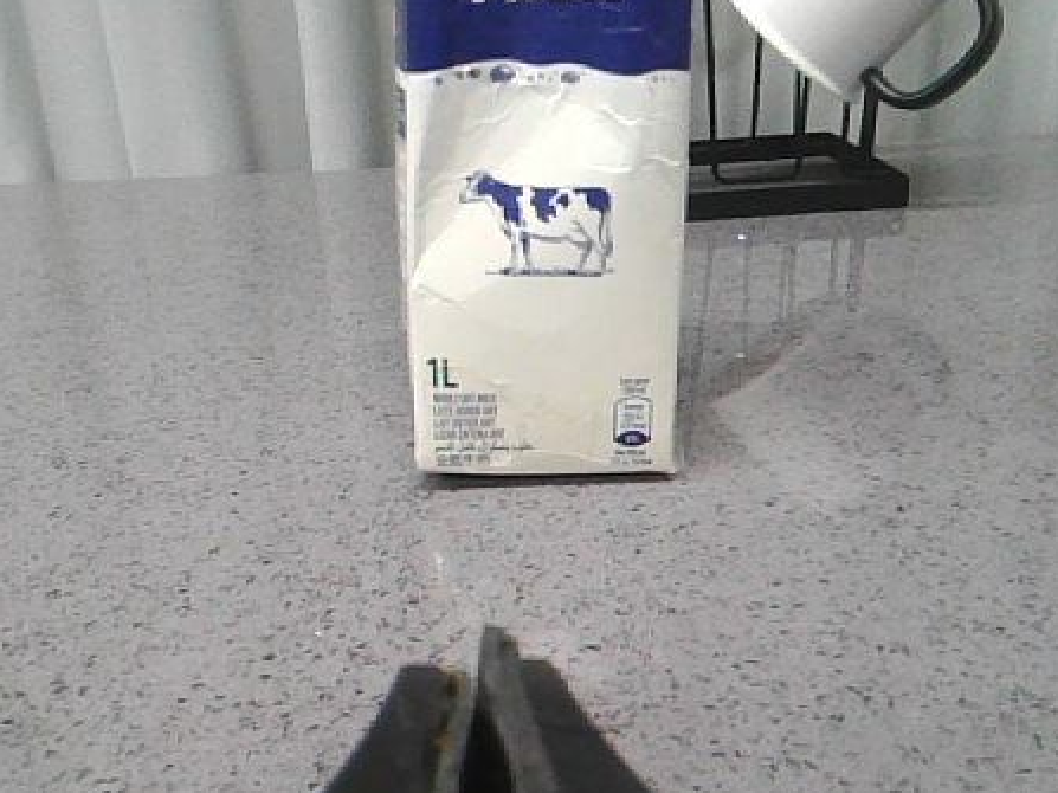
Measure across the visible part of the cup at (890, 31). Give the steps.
True span ≈ 10.4 cm
Opposite edges: (758, 31), (1000, 31)
Span in pixels = 1000 − 758 = 242 px
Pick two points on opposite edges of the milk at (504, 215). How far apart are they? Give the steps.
True span ≈ 7.2 cm
Opposite edges: (401, 215), (682, 215)
Span in pixels = 682 − 401 = 281 px
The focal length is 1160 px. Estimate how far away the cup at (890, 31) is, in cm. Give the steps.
Depth = focal length × true span / span in pixels = 1160 × 10.4 / 242 = 49.9 cm
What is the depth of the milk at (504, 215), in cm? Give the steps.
Depth = focal length × true span / span in pixels = 1160 × 7.2 / 281 = 29.7 cm
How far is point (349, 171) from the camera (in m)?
0.737
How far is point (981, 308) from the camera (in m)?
0.443
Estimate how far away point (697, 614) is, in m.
0.269
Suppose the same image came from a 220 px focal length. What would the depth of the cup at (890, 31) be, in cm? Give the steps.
Depth = focal length × true span / span in pixels = 220 × 10.4 / 242 = 9.5 cm
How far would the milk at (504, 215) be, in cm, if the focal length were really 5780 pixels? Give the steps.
Depth = focal length × true span / span in pixels = 5780 × 7.2 / 281 = 148.1 cm
